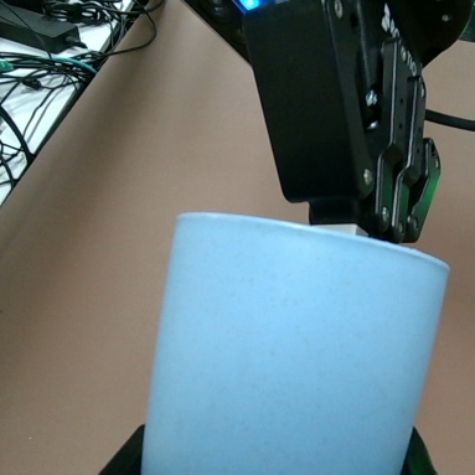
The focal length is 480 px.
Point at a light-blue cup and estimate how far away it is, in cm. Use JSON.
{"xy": [297, 335], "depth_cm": 14.8}
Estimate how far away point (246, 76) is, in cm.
103.9
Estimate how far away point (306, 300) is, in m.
0.146
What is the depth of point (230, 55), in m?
1.101
